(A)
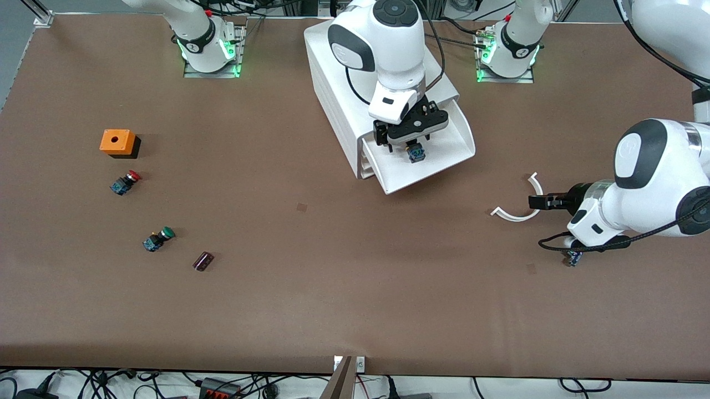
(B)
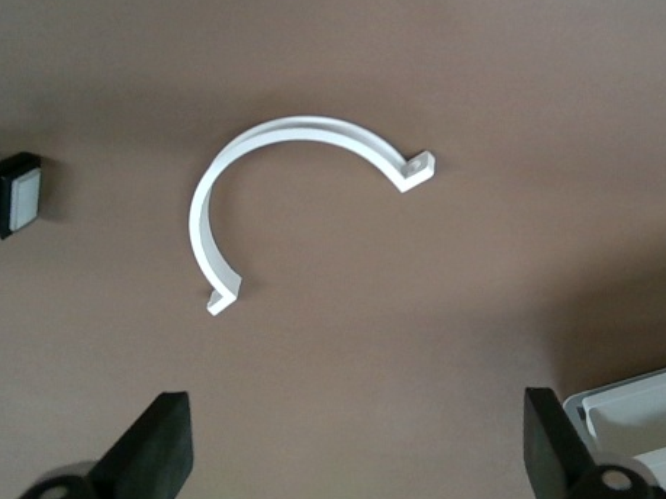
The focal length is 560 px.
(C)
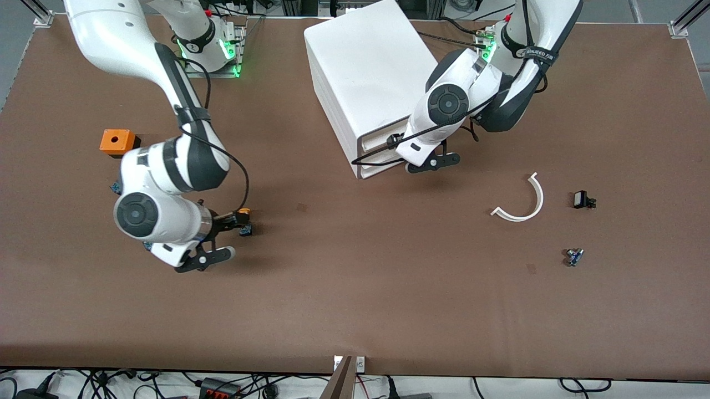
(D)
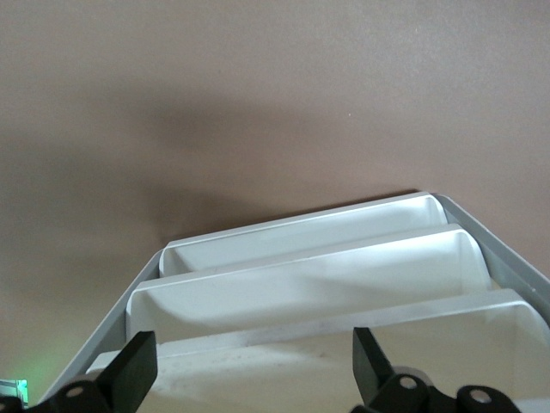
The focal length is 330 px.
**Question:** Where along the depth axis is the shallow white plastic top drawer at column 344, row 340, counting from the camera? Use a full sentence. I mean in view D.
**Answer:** Looking through the camera, the shallow white plastic top drawer at column 344, row 340 is about 17.7 centimeters away.

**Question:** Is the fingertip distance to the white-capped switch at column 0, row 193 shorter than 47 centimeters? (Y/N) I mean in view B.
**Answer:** Y

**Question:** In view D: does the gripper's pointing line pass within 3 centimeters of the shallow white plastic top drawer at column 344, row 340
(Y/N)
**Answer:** N

